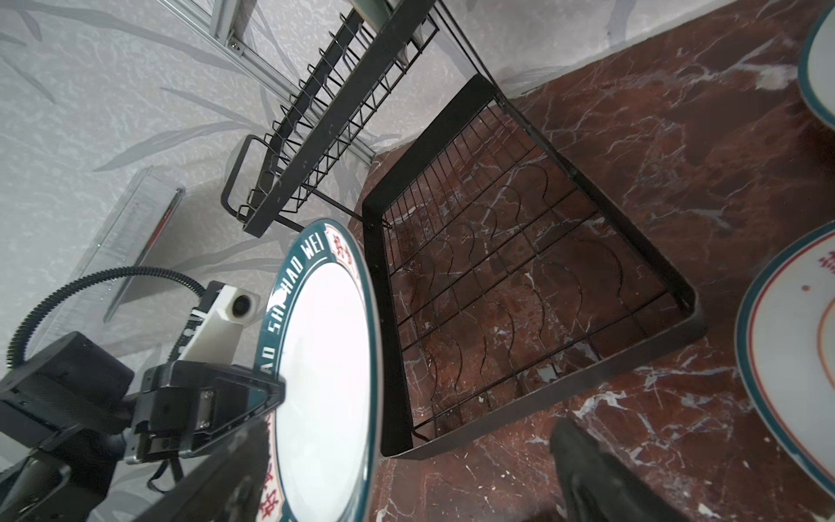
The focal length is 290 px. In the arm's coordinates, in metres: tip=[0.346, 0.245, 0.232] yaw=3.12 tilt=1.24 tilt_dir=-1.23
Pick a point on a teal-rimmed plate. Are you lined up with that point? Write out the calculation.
Teal-rimmed plate: at (320, 349)
Where the gripper would land, going straight down: (619, 464)
Error right in the image ≈ -0.105 m
Error up in the image ≈ 0.057 m
Image right, in the arm's axes = (cos(yaw), sin(yaw)) = (cos(3.12), sin(3.12)) = (-1.000, 0.022)
Image up, in the arm's axes = (-sin(yaw), cos(yaw)) = (-0.022, -1.000)
Move = error right · image right + error up · image up = -0.105 · (-1.000, 0.022) + 0.057 · (-0.022, -1.000) = (0.104, -0.059) m
Target = tip + move = (0.346, 0.245) + (0.104, -0.059) = (0.450, 0.186) m
Distance to move = √(0.104² + (-0.059)²) = 0.120 m
Lined up (within 0.02 m)? 0.120 ≥ 0.02, so no
